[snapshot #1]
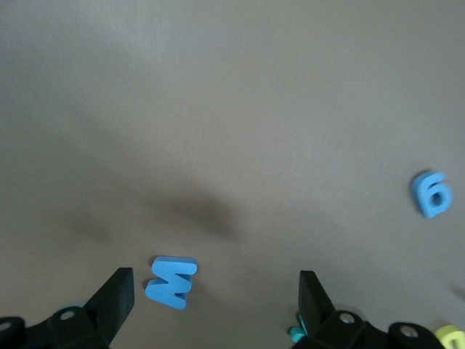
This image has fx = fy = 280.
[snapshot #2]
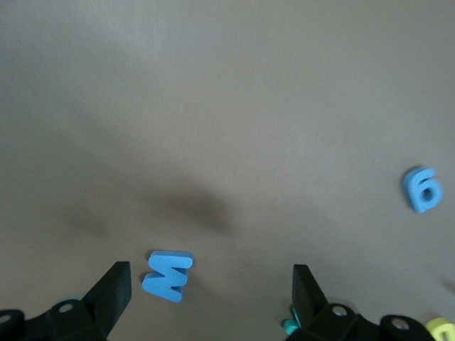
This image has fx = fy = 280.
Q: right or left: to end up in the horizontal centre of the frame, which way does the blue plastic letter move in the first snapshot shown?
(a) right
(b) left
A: b
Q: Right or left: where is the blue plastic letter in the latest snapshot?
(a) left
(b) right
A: b
